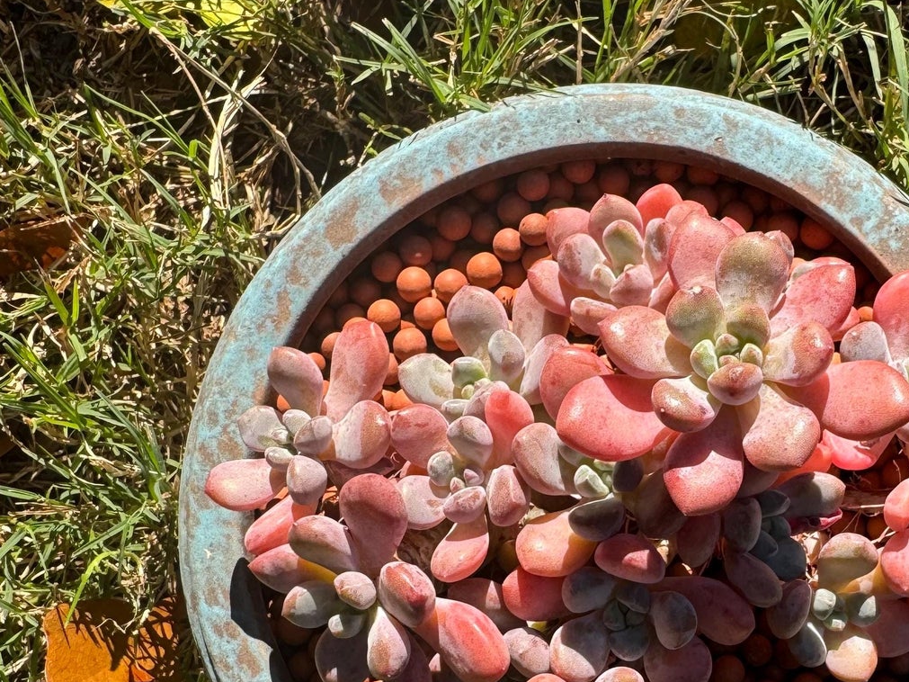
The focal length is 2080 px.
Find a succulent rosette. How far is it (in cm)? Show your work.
Pixel: (307, 434)
Edge pixels: (247, 551), (379, 329)
Size in pixels = sqrt((379 - 247)**2 + (551 - 329)**2) = 258 px
Actual size ~ 5.1 cm
Depth = focal length * actual size / size in pixels = 2080 * 5.1 / 258 = 41.1 cm
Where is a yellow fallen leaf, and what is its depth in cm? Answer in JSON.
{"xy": [187, 3], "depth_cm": 54.6}
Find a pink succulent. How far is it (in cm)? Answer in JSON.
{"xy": [376, 601], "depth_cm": 40.1}
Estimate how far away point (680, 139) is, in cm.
44.0
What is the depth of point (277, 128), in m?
0.558
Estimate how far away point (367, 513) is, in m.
0.391
